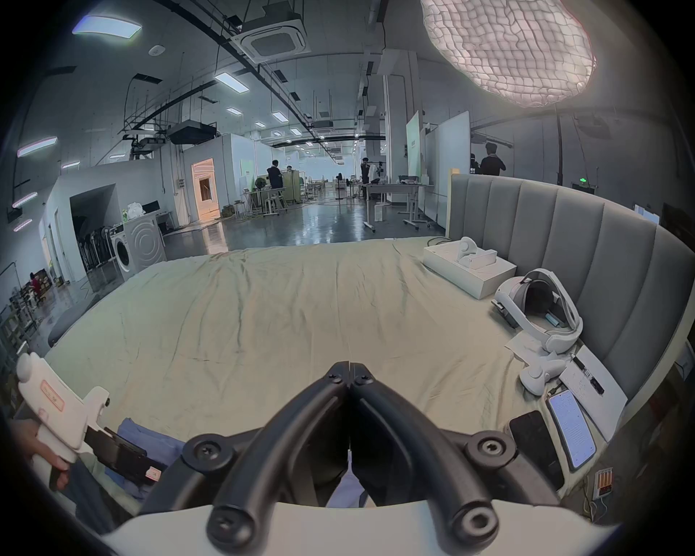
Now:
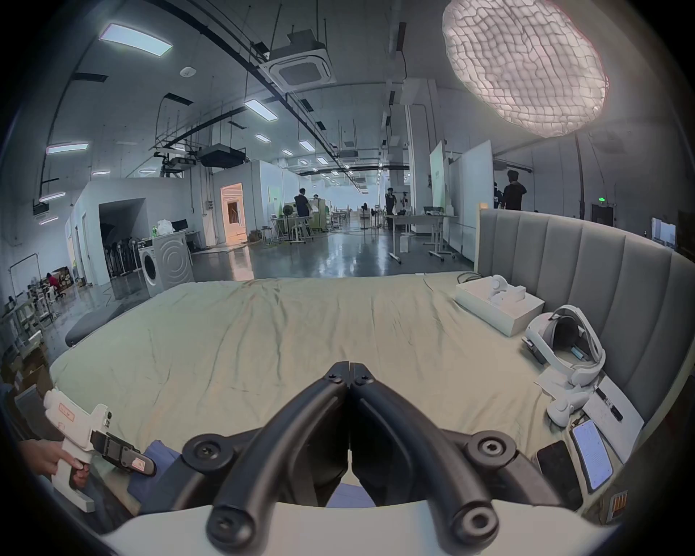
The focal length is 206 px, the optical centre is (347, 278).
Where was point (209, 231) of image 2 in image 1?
[181, 210]
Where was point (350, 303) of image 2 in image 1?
[315, 268]
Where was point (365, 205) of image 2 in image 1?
[340, 175]
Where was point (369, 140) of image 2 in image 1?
[345, 110]
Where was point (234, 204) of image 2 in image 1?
[205, 181]
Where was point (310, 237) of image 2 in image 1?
[284, 209]
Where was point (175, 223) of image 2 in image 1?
[146, 205]
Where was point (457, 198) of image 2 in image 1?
[433, 168]
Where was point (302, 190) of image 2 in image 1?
[275, 162]
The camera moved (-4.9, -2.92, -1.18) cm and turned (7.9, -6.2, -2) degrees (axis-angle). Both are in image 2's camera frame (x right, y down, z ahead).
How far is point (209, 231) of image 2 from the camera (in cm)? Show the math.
Match in image 1: (181, 210)
Lens distortion: too large to triangulate
Depth by eye ≈ 641.4 cm
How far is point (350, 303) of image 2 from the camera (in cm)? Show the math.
Match in image 1: (315, 268)
Lens distortion: small
With the camera's turn undone = (315, 268) rotated by (-7.9, 6.2, 2) degrees = (337, 296)
Shift in x = 337 − 350 = -13 px
Pixels from centre = 337 − 347 = -10 px
Depth = (focal length × move right − pixels from centre × move ahead) ÷ shift = (206 × (-4.9) − (-10) × (-1.18)) ÷ (-13) = (-1009.4 − 11.8) ÷ (-13) = -1021.2 ÷ (-13) = 78.6 cm
